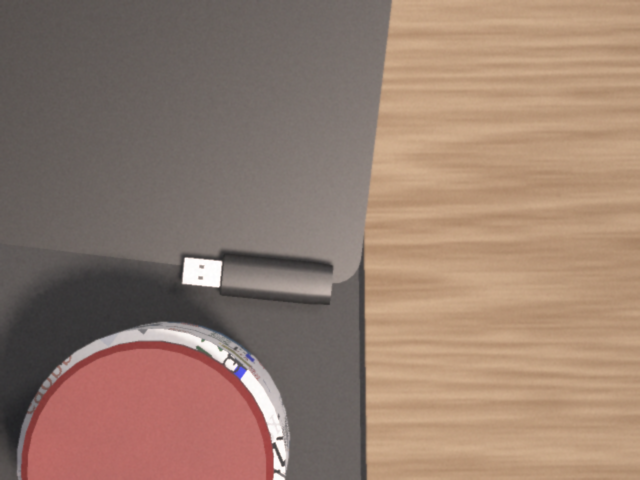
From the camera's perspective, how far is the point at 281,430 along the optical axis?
2.571 feet

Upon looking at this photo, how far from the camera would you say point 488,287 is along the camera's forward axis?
1.745m

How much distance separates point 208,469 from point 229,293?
0.122m

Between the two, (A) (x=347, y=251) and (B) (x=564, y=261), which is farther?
(B) (x=564, y=261)

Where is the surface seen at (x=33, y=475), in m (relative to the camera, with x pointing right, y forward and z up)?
(-0.078, 0.764, -0.064)

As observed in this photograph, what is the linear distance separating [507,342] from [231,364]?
3.193 feet

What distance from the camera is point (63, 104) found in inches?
34.94

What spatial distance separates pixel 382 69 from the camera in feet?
2.912

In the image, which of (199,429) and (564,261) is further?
(564,261)

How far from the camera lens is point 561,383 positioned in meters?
1.744

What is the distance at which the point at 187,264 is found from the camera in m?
0.878

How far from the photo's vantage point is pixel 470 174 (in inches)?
68.72

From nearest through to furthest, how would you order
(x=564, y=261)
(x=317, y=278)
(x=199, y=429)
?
(x=199, y=429), (x=317, y=278), (x=564, y=261)

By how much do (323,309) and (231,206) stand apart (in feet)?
0.144

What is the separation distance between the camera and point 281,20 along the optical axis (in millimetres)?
888

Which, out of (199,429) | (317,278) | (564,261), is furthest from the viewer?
(564,261)

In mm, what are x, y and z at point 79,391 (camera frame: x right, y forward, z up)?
(-66, 764, -41)

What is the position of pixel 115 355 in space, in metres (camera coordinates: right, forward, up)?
(-0.056, 0.764, -0.032)

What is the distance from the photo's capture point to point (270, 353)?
0.887 metres

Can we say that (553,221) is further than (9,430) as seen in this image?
Yes

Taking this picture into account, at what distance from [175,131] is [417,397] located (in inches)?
34.40

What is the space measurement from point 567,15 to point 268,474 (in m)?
1.017

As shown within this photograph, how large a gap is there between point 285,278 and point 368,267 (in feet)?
2.855
